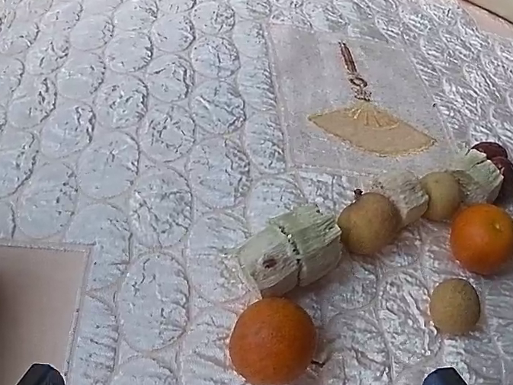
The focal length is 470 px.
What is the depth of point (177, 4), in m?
0.304
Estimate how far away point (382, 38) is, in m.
0.308
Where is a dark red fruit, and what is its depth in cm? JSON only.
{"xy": [505, 167], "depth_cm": 22.3}
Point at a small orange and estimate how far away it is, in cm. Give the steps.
Location: (272, 343)
Edges: (252, 384), (293, 301)
Apparent size = √((293 − 252)² + (384 − 301)²) = 93 px
True size ≈ 3.3 cm
Depth = focal length × true size / apparent size = 470 × 3.3 / 93 = 16.7 cm
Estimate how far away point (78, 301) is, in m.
0.186
